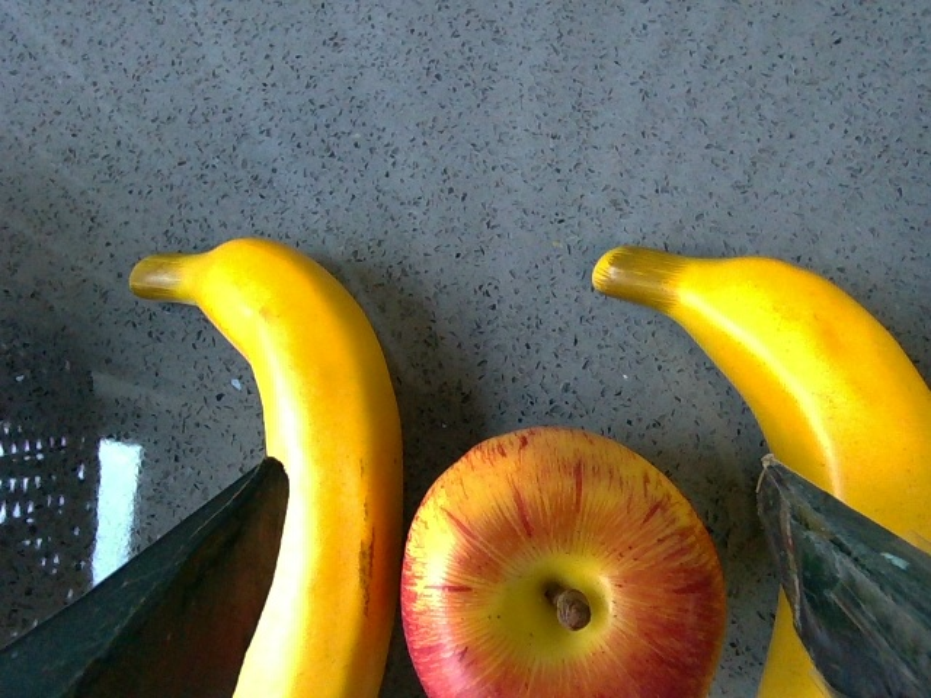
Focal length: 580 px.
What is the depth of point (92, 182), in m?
0.228
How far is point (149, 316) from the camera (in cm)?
21.1
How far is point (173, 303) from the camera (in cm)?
21.2
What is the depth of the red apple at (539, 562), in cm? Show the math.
Actual size ≈ 6.7 cm
Opposite edges: (405, 562), (719, 562)
Apparent size = 719 - 405 = 314 px
Depth = focal length × actual size / apparent size = 580 × 6.7 / 314 = 12.4 cm
